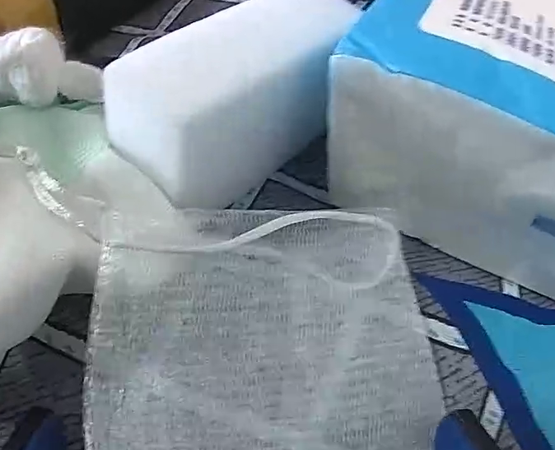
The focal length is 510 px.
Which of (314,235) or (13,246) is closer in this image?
(13,246)

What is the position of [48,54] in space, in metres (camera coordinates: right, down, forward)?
(-0.068, -0.053, 0.136)

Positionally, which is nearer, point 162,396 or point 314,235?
point 162,396

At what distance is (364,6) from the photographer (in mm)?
251

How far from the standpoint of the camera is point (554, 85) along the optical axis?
0.112 m

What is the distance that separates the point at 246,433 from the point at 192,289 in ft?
0.133

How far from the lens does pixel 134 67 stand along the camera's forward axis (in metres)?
0.114

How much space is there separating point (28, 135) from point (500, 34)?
135 mm

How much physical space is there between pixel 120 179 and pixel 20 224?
2.8 centimetres

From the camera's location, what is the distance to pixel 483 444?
0.087 meters

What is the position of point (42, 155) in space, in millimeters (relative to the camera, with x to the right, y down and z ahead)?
(-63, -20, 126)

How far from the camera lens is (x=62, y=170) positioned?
4.83 inches

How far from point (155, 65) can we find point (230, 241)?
0.165 ft

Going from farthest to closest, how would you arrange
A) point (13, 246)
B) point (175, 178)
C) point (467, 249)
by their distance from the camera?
point (467, 249) > point (175, 178) > point (13, 246)

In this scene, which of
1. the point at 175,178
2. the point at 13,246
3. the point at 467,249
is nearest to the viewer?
the point at 13,246

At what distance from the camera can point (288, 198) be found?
157 mm

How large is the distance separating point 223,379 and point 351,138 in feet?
0.233

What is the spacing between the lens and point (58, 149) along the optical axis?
5.06 inches

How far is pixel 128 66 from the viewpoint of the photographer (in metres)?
0.114

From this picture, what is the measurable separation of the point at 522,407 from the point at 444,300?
0.120 feet

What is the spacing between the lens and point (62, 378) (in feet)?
0.384

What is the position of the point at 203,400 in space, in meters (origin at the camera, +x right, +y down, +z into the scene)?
(-0.017, 0.042, 0.115)

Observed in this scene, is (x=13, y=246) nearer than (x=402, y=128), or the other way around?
(x=13, y=246)
